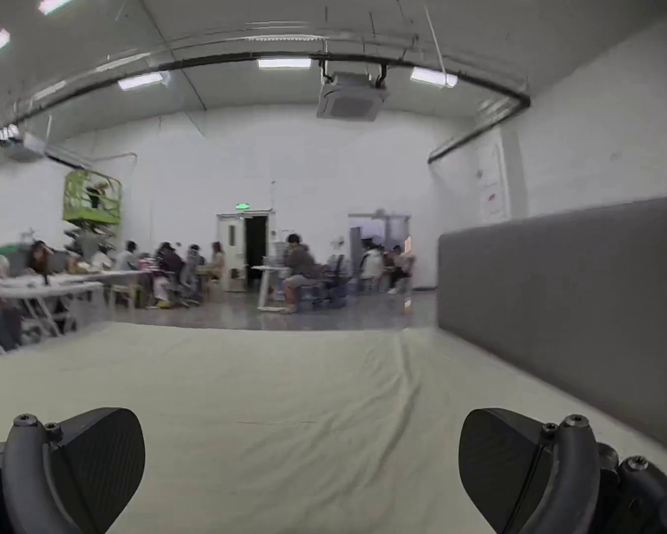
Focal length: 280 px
What's the z-distance of the people at (295, 263) from the camera in feet?
Answer: 14.6 ft
What's the z-distance of the spot at (88, 103) from the camera in feet?
Answer: 15.8 ft
What's the z-distance of the spot at (518, 126) from the camera in feet?
Answer: 21.1 ft
What's the z-distance of the spot at (466, 399) from the camera in feet?
Answer: 2.1 ft
What's the z-distance of the spot at (144, 154) from the camera in feet?
Answer: 21.4 ft
What's the z-distance of the spot at (194, 173) from the camera in feet?
Answer: 22.2 ft
